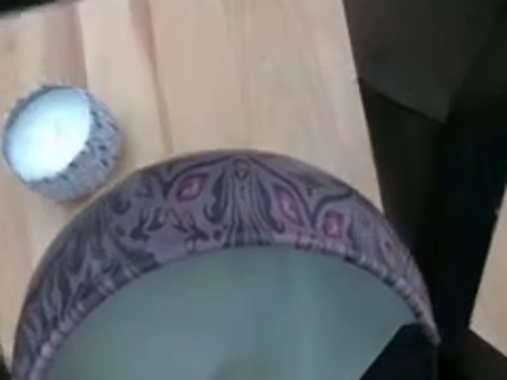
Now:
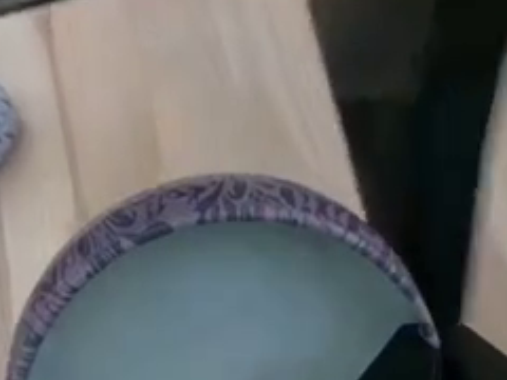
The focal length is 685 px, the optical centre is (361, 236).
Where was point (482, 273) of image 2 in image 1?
out of view
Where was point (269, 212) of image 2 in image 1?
moved
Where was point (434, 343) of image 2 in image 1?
on the gripper
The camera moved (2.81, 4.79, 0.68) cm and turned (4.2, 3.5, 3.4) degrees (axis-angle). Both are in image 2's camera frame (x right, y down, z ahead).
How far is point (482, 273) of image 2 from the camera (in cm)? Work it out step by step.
In image 1: out of view, so can't triangulate
Depth by eye ≈ 30.2 cm
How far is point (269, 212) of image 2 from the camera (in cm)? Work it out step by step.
In image 1: it moved, so can't triangulate
Depth by eye ≈ 9.9 cm
